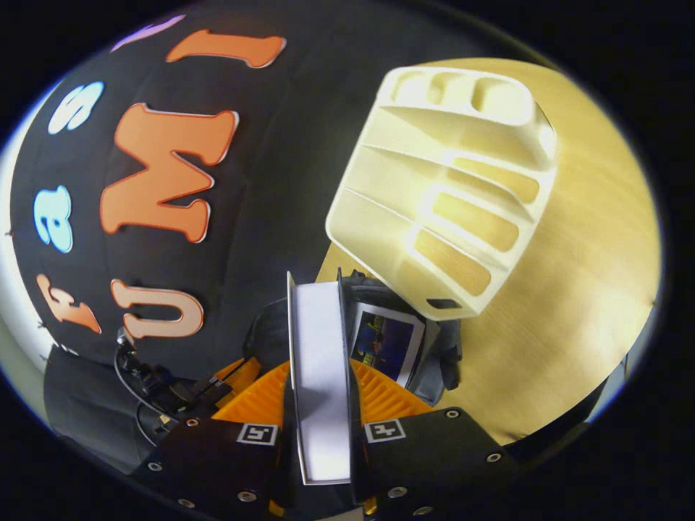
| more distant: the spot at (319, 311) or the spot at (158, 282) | The spot at (158, 282). |
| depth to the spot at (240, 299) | 0.630 m. |
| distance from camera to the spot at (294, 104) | 0.440 m. |
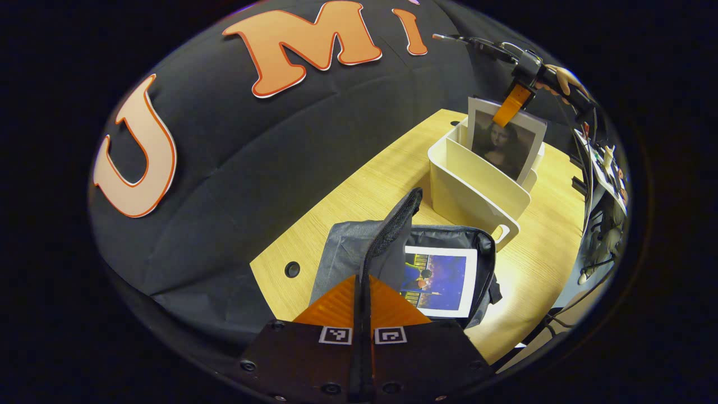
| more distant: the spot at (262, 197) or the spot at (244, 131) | The spot at (262, 197). |
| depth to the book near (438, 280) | 0.301 m. |
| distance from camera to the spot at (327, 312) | 0.085 m. |
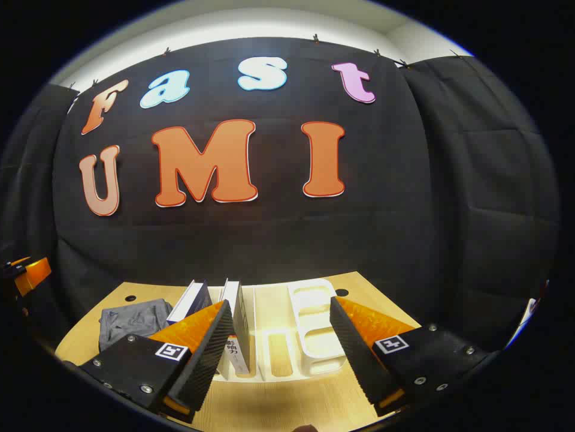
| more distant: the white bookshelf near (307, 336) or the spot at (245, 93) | The spot at (245, 93). |
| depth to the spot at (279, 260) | 0.701 m. |
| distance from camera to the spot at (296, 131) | 0.623 m. |
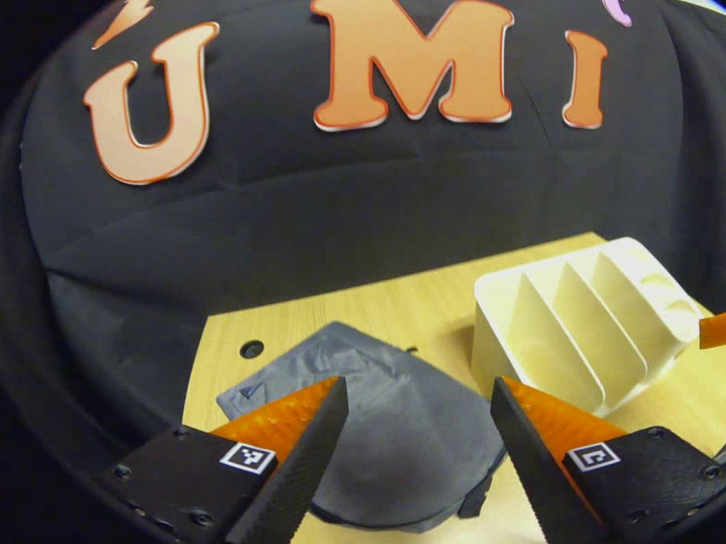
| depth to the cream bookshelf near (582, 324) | 0.362 m. |
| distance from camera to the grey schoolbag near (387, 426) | 0.360 m. |
